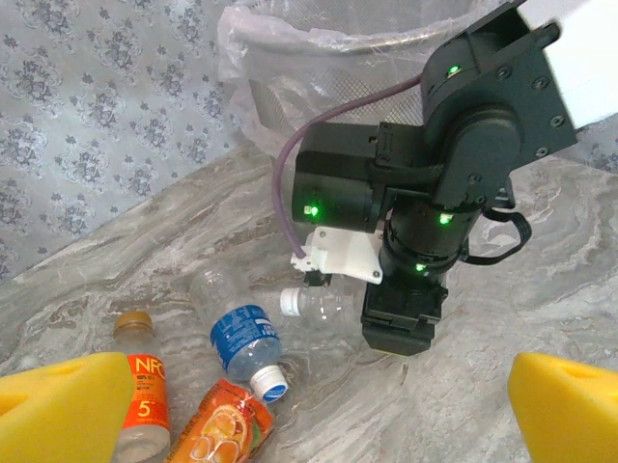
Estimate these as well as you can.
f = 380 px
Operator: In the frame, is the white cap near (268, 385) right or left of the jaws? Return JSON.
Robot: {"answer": "left"}
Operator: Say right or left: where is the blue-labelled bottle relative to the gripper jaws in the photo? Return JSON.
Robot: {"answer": "left"}
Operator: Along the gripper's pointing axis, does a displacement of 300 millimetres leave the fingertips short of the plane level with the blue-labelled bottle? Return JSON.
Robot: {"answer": false}
